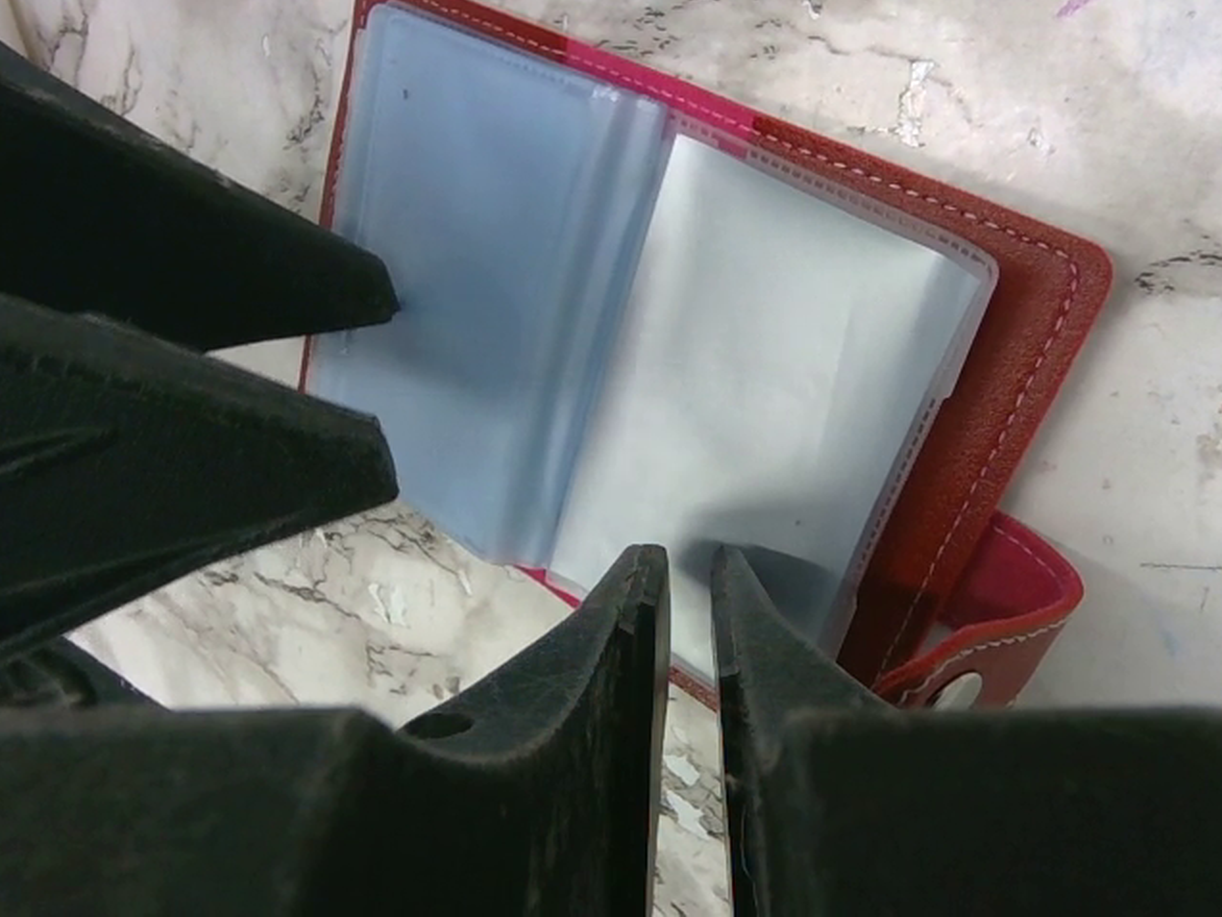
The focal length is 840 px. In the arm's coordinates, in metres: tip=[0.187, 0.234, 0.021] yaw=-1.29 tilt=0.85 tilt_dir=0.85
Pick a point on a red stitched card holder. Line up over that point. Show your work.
Red stitched card holder: at (969, 589)
Where the gripper would land: (718, 552)
Error right in the picture ~ 0.049 m
Error up in the picture ~ 0.003 m
Picture right, in the arm's axes = (cos(yaw), sin(yaw)) = (cos(-1.29), sin(-1.29)) = (0.277, -0.961)
Picture up, in the arm's axes = (-sin(yaw), cos(yaw)) = (0.961, 0.277)
Move = error right * picture right + error up * picture up = 0.049 * (0.277, -0.961) + 0.003 * (0.961, 0.277) = (0.016, -0.046) m
Target = tip + move = (0.187, 0.234) + (0.016, -0.046) = (0.203, 0.188) m
Distance to move = sqrt(0.016**2 + (-0.046)**2) = 0.049 m
Lined up before the move (within 0.02 m)? 0.049 >= 0.02, so no
